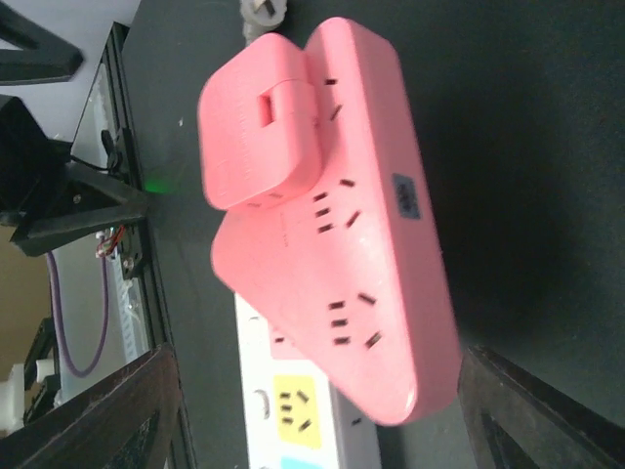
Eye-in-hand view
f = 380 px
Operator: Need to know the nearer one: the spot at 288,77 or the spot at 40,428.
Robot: the spot at 40,428
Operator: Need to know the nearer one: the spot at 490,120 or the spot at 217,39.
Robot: the spot at 490,120
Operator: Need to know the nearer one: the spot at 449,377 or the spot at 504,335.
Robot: the spot at 449,377
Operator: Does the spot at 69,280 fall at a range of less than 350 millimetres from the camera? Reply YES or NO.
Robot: NO
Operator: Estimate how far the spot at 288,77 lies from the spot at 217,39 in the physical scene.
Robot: 241 millimetres
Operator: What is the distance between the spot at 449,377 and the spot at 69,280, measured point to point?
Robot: 789 millimetres
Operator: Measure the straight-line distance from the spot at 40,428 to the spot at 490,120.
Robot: 176 millimetres
